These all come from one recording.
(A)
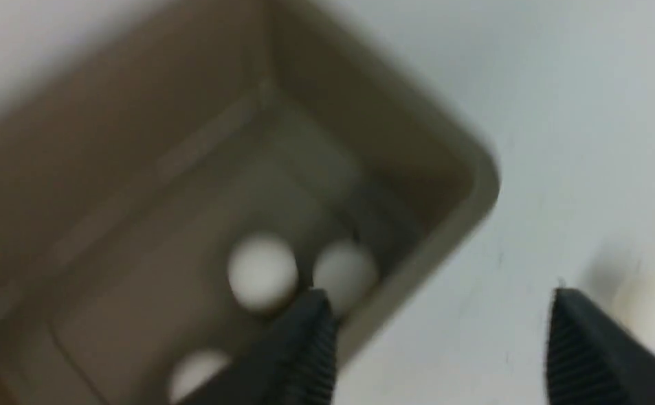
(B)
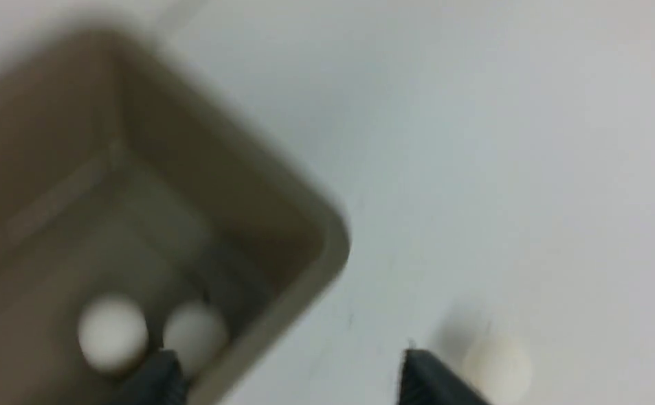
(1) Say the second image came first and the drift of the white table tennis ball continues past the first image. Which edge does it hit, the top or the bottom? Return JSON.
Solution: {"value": "the top"}
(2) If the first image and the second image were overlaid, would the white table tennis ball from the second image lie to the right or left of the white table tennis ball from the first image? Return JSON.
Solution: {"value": "left"}
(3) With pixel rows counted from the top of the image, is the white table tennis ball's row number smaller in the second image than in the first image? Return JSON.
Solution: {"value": "no"}
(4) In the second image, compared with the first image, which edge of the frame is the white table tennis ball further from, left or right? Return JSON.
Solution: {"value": "right"}
